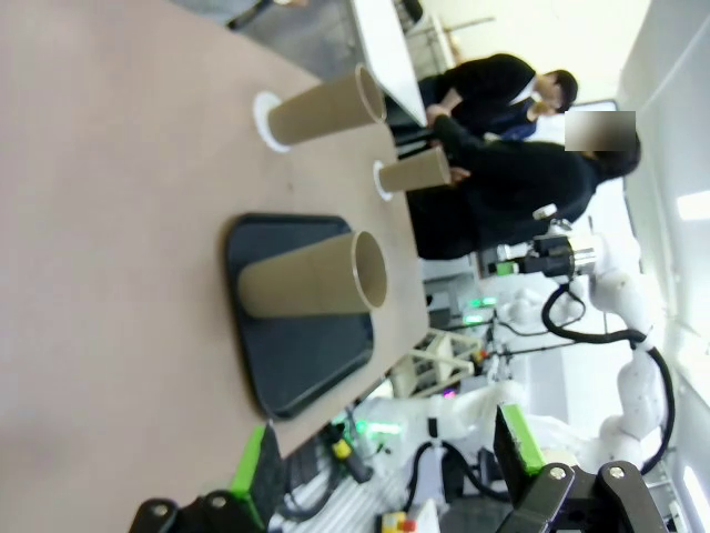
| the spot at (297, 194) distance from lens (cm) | 61.0 |
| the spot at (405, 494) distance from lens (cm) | 115.1 |
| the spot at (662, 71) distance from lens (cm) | 240.2 |
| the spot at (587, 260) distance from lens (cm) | 74.2 |
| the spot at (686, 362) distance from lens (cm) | 277.8 |
